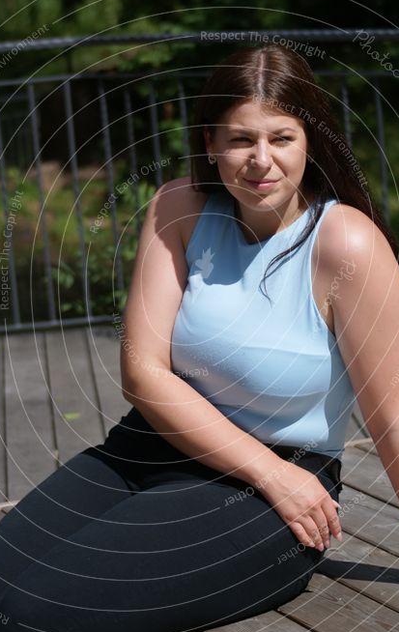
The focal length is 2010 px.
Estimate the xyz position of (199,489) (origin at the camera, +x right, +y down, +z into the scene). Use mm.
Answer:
(0, 331, 3833)

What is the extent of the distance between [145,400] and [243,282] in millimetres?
313

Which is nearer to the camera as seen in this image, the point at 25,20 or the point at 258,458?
the point at 258,458

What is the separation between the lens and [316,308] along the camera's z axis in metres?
3.88

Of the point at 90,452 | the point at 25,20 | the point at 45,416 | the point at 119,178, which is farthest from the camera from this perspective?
the point at 25,20

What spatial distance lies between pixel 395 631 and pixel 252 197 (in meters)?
0.90

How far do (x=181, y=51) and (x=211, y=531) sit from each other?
6.85 m

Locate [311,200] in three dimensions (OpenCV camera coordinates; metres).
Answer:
(0.22, -0.23, 4.01)

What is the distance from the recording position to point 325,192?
158 inches

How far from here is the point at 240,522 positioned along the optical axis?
12.3 ft

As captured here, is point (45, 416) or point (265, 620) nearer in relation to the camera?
point (265, 620)

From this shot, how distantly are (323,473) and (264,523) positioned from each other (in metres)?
0.24

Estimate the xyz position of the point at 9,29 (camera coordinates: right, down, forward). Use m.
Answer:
(-1.29, -1.95, 13.63)

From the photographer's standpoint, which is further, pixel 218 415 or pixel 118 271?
pixel 118 271

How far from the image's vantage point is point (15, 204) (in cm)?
1243

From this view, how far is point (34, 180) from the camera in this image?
15770 millimetres

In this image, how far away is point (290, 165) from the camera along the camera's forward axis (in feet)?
12.7

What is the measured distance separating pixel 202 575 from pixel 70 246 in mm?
10219

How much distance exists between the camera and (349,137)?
26.4 ft

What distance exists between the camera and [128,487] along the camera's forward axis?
4163mm

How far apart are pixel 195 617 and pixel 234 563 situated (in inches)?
4.7

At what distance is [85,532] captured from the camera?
3774 millimetres

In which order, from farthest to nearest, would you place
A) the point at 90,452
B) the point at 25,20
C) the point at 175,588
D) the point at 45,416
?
the point at 25,20, the point at 45,416, the point at 90,452, the point at 175,588
